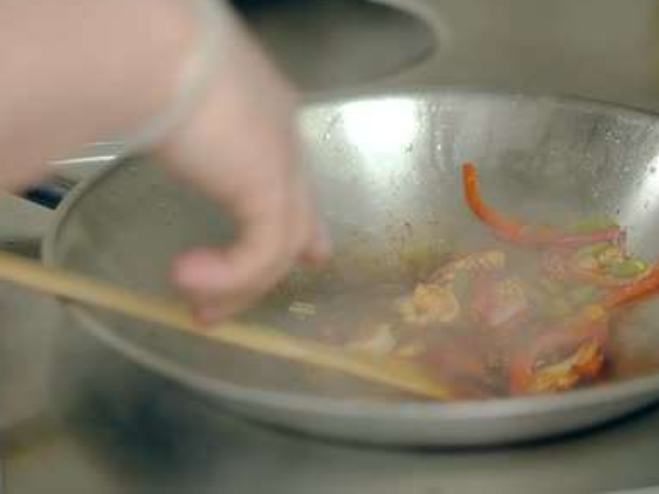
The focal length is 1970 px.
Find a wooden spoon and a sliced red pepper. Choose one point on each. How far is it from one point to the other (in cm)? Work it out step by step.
Wooden spoon: pixel (191, 326), depth ≈ 97.3 cm
Sliced red pepper: pixel (522, 228), depth ≈ 115.4 cm
Gap across the image ≈ 19.0 cm
Depth gap = 115.4 - 97.3 = 18.1 cm
Total distance = sqrt(gap across the image^2 + depth gap^2) = sqrt(19.0^2 + 18.1^2) = 26.2 cm
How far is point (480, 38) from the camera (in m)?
1.522
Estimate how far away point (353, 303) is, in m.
1.131
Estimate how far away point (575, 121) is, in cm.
118.0
